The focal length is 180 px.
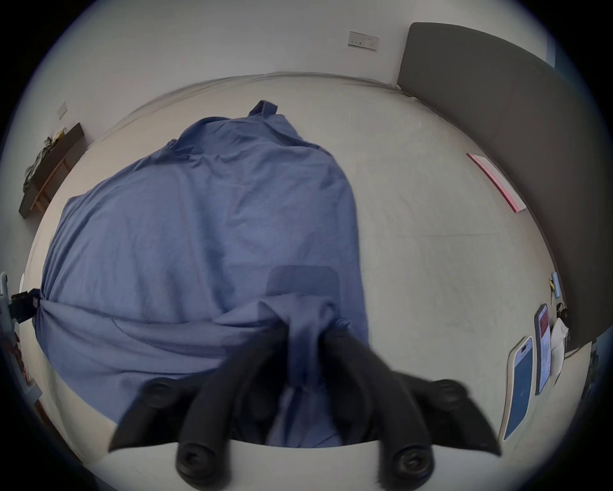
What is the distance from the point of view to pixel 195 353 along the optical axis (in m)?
0.102

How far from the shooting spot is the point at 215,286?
12.6 cm

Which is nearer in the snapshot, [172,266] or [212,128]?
[172,266]

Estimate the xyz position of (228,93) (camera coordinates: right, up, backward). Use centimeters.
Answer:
(-26.5, 51.8, -43.5)

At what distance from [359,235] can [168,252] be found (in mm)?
181

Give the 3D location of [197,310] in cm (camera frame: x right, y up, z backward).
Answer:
(-8.5, -5.0, -11.9)

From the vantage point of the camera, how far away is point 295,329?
9.4 cm

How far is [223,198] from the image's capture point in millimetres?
166

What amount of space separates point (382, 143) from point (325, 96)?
0.294 meters

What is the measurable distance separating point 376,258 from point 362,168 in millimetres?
131

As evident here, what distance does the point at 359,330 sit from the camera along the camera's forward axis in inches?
4.61

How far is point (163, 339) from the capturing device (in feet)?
0.328

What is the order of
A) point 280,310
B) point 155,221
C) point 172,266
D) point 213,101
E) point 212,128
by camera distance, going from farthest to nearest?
1. point 213,101
2. point 212,128
3. point 155,221
4. point 172,266
5. point 280,310

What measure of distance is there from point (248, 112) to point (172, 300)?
389mm

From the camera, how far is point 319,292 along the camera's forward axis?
0.414ft

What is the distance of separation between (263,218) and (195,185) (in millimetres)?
101

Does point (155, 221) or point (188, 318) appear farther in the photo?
point (155, 221)

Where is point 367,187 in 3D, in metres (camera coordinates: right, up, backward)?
(0.072, 0.068, -0.199)

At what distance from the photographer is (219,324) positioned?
0.113 meters

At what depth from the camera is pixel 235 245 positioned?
14.5cm

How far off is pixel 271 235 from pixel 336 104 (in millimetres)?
422

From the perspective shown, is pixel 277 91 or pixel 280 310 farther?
pixel 277 91

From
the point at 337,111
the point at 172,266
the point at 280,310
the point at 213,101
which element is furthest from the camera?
the point at 213,101
